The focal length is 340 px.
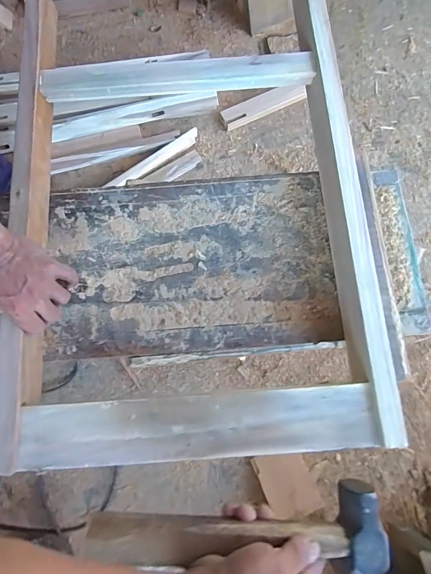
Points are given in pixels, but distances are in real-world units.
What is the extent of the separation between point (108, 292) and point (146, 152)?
0.656m

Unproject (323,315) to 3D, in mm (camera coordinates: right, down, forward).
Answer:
(151, 33, 515)

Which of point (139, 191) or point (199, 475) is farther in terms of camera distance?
point (199, 475)

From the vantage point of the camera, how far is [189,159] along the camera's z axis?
3.347 ft

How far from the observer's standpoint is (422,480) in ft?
3.135

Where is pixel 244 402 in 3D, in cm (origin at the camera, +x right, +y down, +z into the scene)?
(3.3, 13.3, 45.0)

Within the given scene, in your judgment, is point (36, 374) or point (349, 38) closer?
point (36, 374)

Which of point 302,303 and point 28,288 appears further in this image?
point 302,303

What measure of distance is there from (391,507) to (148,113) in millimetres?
1227

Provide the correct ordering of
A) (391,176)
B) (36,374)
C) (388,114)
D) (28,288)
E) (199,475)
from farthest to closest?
(388,114) → (199,475) → (391,176) → (36,374) → (28,288)

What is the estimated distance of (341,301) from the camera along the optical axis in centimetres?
51.7

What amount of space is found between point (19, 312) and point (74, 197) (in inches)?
7.83

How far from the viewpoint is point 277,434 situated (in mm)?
448

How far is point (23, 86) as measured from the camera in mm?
445

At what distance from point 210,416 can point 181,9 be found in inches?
52.95

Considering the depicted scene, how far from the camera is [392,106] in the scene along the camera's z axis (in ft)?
3.554

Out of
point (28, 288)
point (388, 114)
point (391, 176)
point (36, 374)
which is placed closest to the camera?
point (28, 288)

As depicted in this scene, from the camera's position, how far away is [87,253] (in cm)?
50.4

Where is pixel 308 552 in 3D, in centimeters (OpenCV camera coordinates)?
(8.8, 25.2, 39.1)

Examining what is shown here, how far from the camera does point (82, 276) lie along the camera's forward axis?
500 millimetres

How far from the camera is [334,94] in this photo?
49.7 cm

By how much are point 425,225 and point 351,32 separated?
72.4 centimetres

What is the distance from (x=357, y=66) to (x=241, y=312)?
1.093 m
